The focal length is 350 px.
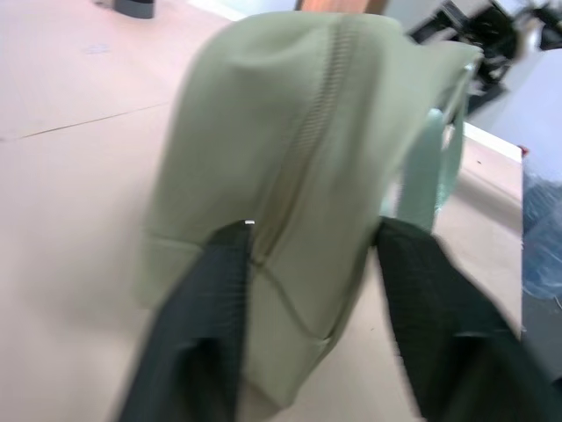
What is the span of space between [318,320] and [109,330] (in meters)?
0.112

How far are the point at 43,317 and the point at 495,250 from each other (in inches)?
14.71

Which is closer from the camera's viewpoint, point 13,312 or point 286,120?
point 286,120

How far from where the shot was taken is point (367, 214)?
97 mm

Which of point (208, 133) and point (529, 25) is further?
point (529, 25)

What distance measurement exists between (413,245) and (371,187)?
0.020 metres

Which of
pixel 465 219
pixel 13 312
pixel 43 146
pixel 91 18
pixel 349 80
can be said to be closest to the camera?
pixel 349 80

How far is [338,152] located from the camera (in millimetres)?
96

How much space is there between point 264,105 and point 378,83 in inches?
1.27

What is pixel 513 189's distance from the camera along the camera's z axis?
489mm

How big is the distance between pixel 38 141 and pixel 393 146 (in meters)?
0.272

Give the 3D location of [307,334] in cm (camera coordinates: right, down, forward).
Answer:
(0.7, 4.1, 11.7)

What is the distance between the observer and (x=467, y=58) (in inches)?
5.13

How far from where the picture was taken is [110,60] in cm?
40.1

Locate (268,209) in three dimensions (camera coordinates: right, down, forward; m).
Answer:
(-0.005, -0.001, 0.109)

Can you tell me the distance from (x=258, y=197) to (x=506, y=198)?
458 millimetres

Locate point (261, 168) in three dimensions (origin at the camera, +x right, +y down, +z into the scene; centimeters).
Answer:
(-0.7, -1.3, 10.6)

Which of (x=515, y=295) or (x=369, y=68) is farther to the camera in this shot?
(x=515, y=295)

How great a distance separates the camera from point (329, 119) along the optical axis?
98 mm

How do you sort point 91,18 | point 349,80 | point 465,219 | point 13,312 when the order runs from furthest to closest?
point 91,18, point 465,219, point 13,312, point 349,80

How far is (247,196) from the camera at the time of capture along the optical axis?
110 millimetres

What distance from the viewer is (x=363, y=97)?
96 millimetres

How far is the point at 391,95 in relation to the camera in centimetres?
9.7
